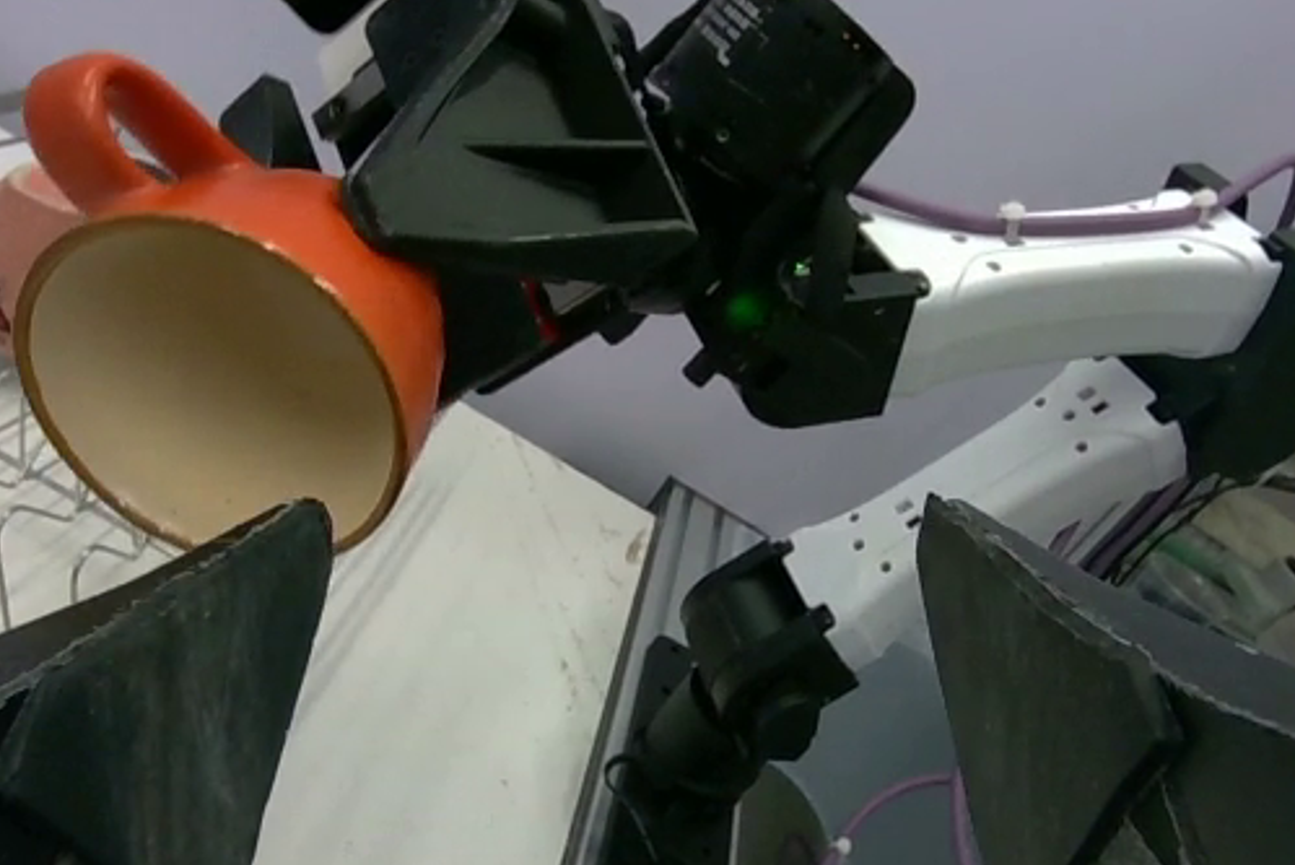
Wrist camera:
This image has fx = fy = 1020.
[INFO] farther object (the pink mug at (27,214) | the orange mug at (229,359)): The pink mug.
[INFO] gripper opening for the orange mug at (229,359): 6.0 centimetres.
